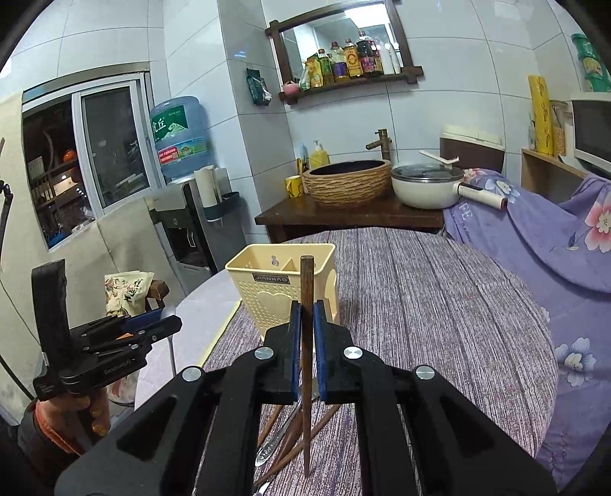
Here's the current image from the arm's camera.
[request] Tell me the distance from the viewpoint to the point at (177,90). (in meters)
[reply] 0.978 meters
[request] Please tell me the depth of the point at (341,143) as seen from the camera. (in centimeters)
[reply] 116.6 centimeters
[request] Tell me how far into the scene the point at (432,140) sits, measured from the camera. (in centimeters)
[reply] 94.0 centimeters
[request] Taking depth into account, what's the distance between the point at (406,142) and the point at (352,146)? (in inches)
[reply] 11.4 inches
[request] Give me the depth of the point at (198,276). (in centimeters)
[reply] 112.5 centimeters
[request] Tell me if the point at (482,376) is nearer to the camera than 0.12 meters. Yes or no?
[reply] no
